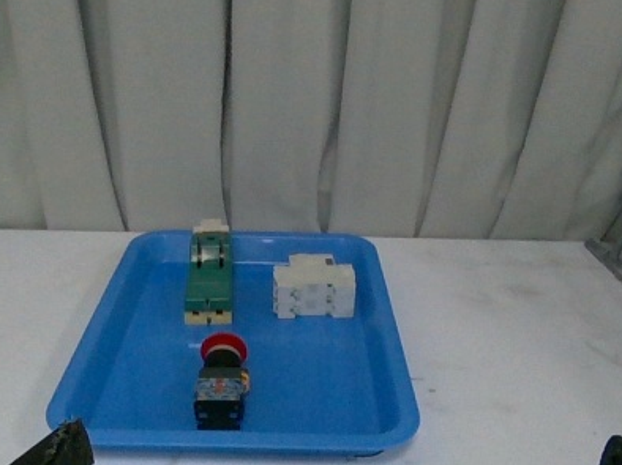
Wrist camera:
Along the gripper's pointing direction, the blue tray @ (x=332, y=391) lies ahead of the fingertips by 33.0 centimetres.
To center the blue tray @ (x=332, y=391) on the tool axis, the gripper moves 3.7 centimetres right and 25.5 centimetres down.
